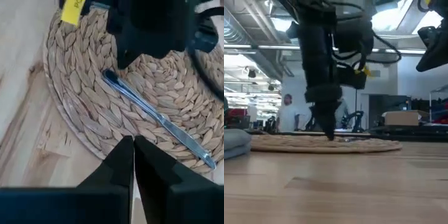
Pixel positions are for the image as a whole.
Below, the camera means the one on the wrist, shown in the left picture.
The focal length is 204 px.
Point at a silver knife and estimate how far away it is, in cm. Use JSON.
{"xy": [155, 118], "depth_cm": 29.2}
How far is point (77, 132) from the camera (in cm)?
24.0
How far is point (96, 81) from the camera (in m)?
0.276
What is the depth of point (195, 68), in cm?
35.5
